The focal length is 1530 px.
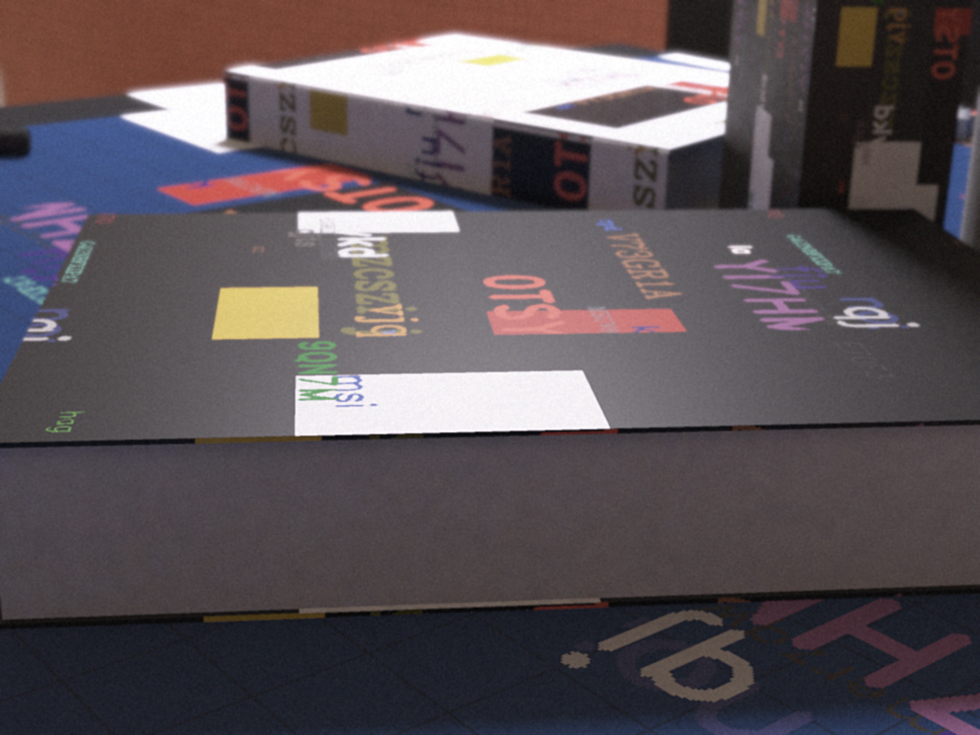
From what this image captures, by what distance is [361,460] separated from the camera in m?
0.25

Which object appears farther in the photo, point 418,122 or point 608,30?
point 608,30

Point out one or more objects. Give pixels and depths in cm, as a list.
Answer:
- book [497, 121]: 52.0 cm

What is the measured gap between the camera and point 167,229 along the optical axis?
0.35 m

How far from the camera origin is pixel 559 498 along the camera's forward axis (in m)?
0.25

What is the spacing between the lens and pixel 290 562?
25.1 centimetres

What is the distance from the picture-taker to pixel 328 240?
34.9 centimetres

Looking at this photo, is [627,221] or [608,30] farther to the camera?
[608,30]

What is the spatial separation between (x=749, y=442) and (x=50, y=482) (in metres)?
0.11

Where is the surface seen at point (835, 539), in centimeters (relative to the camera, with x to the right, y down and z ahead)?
(5.9, 2.9, 26.1)

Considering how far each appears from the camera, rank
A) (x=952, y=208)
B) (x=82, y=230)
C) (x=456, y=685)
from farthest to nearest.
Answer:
(x=952, y=208), (x=82, y=230), (x=456, y=685)

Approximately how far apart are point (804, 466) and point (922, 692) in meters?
0.04

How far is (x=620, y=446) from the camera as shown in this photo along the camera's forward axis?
25.1cm

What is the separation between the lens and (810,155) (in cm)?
40.2

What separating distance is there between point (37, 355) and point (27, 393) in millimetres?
19

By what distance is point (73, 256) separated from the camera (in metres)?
0.33

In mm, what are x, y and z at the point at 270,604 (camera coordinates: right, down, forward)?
(-36, 39, 254)

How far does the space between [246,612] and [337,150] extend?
34.0 cm
